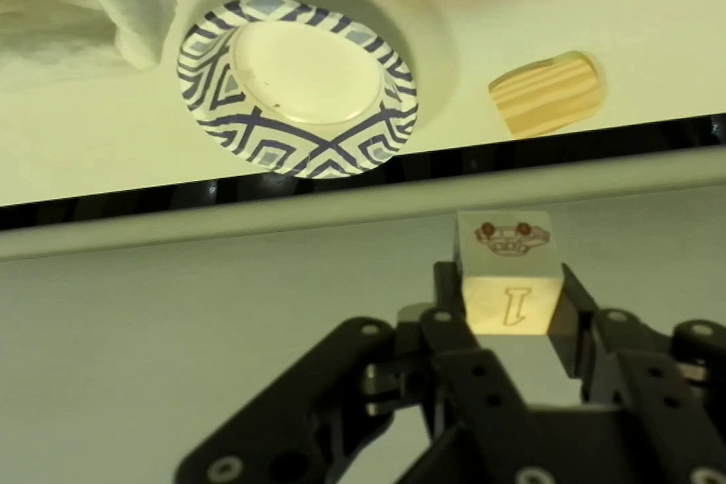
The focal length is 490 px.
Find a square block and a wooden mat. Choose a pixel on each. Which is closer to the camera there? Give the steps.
Square block: pixel (511, 306), depth ≈ 15.4 cm
Wooden mat: pixel (547, 95), depth ≈ 34.3 cm
Comparison: 15.4 < 34.3
Answer: square block
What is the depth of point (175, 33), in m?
0.318
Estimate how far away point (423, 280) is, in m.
0.439
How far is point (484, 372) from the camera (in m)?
0.096
